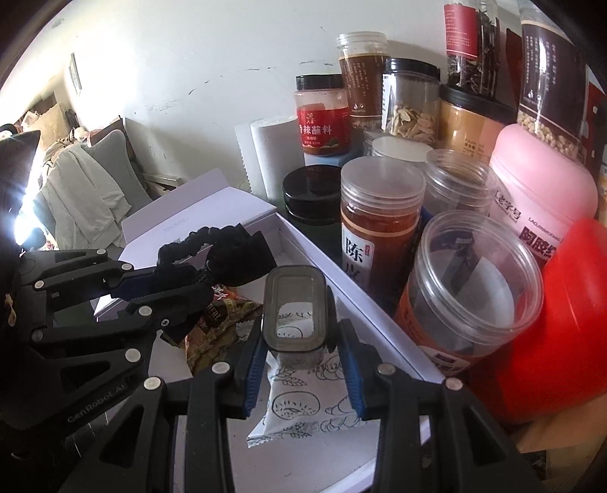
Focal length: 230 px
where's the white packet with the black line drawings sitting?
It is inside the white box.
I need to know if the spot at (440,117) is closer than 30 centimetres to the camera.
Yep
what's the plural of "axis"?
It's "axes".
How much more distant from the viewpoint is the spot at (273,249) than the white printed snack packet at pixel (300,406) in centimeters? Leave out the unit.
12.7
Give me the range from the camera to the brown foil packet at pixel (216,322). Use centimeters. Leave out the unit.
15.8
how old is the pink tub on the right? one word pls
Unknown
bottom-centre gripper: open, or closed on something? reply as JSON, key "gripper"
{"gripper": "closed"}
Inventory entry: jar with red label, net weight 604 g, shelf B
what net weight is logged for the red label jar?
The logged net weight is 604 g.
